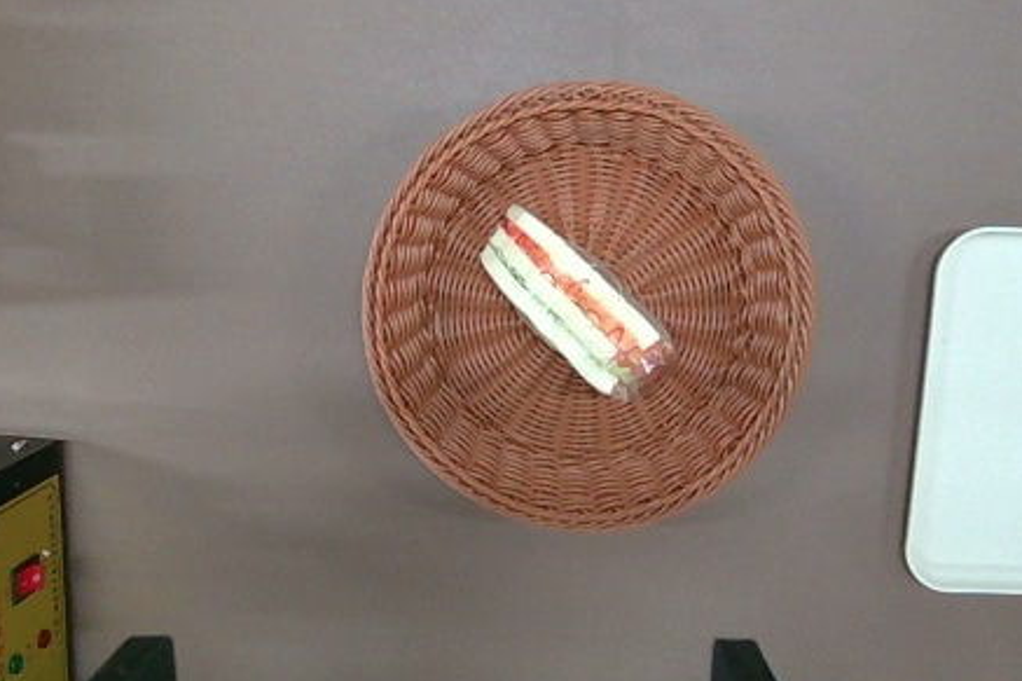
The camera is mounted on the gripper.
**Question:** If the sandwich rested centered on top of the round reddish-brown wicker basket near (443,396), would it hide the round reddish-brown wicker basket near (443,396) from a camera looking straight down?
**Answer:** no

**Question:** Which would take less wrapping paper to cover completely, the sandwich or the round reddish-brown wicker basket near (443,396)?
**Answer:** the sandwich

